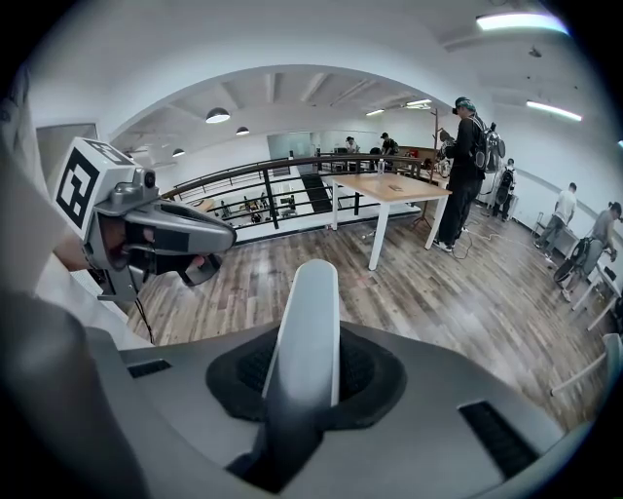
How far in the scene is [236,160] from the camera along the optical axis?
5845 mm

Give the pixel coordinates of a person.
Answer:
(465,166)

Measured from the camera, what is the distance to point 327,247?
1808 mm

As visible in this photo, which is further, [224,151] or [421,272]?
[224,151]

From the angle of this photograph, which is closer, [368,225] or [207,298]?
[207,298]

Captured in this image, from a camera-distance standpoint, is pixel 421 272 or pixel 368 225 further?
pixel 368 225

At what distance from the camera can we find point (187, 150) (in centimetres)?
472.2

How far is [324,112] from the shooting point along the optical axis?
5.17 meters

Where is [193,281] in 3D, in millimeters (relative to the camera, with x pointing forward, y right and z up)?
(1451, -1368, -406)

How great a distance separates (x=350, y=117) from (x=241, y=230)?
7.34m

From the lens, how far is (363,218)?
7.382 feet

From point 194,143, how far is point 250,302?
297.69 inches

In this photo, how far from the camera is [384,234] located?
1943mm

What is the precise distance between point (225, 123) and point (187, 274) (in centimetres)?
655.4

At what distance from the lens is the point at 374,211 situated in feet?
7.88

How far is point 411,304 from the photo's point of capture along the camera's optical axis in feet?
3.42

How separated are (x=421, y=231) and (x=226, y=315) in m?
2.71

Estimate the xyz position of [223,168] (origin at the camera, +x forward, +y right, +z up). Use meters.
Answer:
(5.859, -4.026, 3.694)
